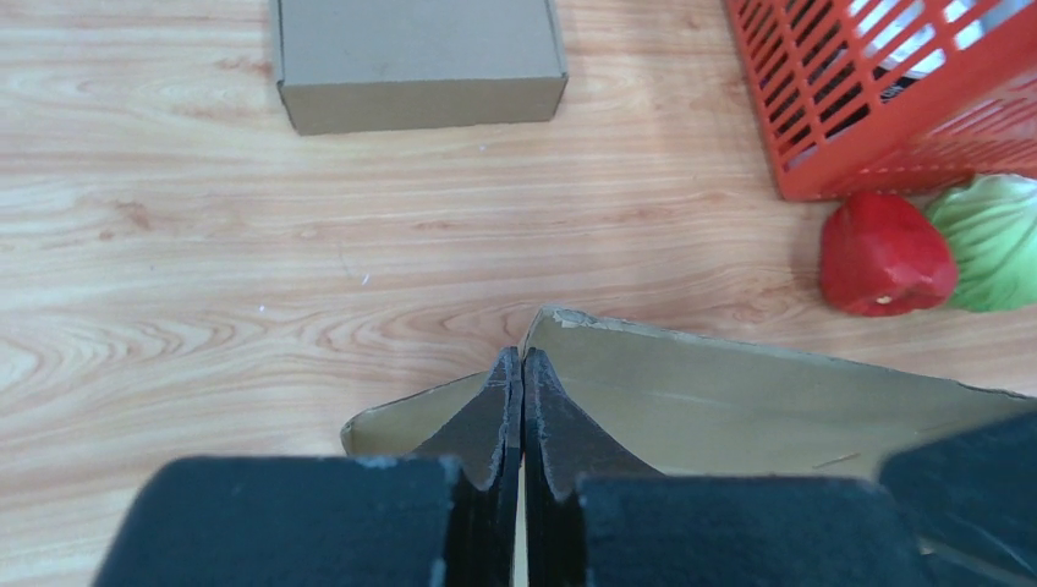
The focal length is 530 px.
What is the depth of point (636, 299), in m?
0.37
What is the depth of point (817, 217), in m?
0.42
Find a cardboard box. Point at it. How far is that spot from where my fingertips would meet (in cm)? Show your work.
Where the fingertips would meet: pixel (522, 360), depth ≈ 14.9 cm
Cardboard box: pixel (387, 64), depth ≈ 32.4 cm
Ahead = object depth − fingertip depth = 32.4 − 14.9 = 17.5 cm
Right of the fingertips ≈ -8.5 cm
Down from the fingertips ≈ -16.2 cm
Distance = √(ahead² + right² + down²) = √(17.5² + (-8.5)² + (-16.2)²) = 25.3 cm
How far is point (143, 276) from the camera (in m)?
0.32
